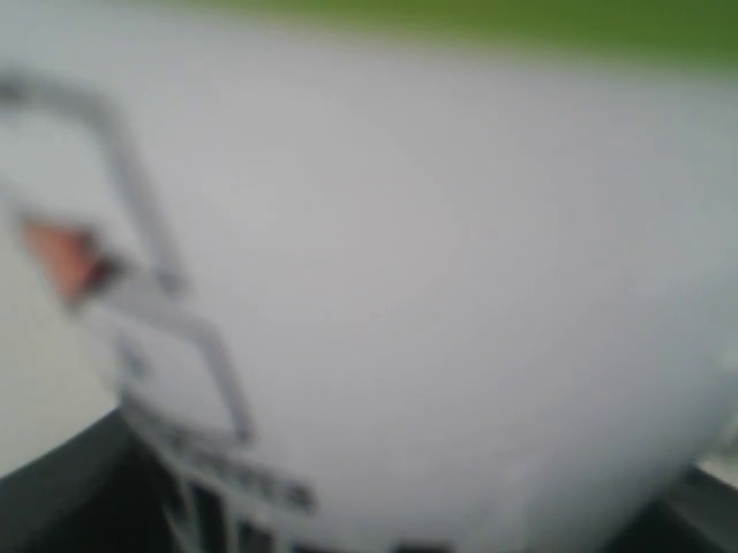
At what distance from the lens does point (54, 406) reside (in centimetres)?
18.1

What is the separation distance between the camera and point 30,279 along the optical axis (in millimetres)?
226

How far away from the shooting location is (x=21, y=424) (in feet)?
0.575

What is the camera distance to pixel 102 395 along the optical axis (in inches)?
7.27

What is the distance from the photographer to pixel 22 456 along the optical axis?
0.167 m
